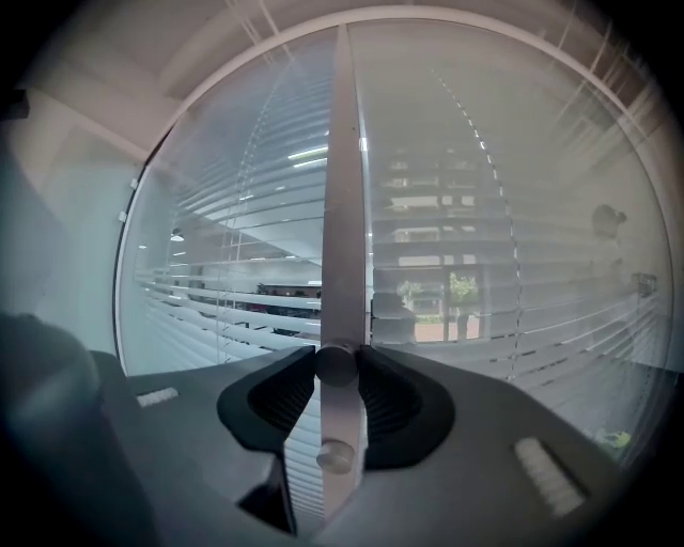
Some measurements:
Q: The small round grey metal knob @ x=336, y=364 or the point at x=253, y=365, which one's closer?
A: the point at x=253, y=365
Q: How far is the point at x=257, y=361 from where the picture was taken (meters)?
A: 0.06 meters
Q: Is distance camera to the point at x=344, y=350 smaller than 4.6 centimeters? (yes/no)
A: no
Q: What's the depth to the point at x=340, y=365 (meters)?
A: 0.09 meters
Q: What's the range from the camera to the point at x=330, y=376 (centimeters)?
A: 10 centimeters
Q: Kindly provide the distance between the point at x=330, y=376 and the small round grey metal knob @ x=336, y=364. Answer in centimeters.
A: 1 centimeter
